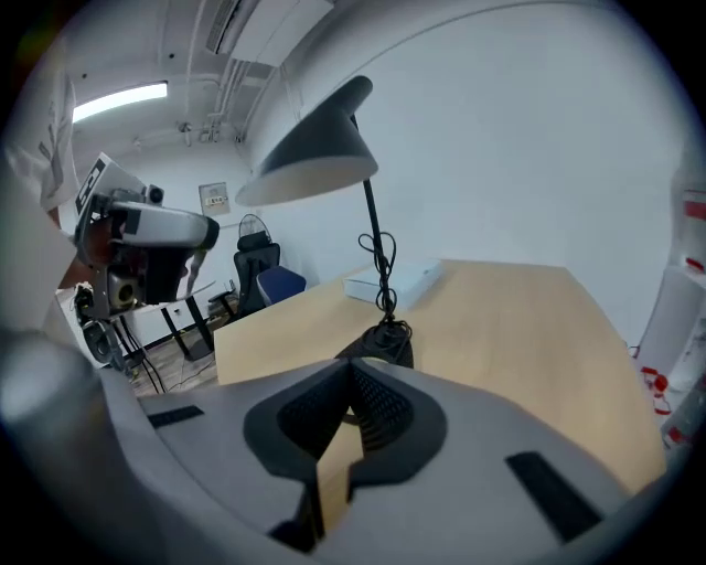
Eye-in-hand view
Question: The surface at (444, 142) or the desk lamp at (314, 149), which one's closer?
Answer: desk lamp at (314, 149)

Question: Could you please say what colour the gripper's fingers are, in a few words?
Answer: Black

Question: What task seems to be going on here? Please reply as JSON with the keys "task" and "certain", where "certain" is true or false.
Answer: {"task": "reaching toward or handling the desk lamp on the table", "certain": false}

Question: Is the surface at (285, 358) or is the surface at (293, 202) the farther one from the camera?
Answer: surface at (293, 202)

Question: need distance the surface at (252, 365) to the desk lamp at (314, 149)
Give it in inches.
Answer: 15.8

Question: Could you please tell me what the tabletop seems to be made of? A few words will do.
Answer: Light wood or wood laminate

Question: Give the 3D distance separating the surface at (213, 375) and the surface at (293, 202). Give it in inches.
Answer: 86.2

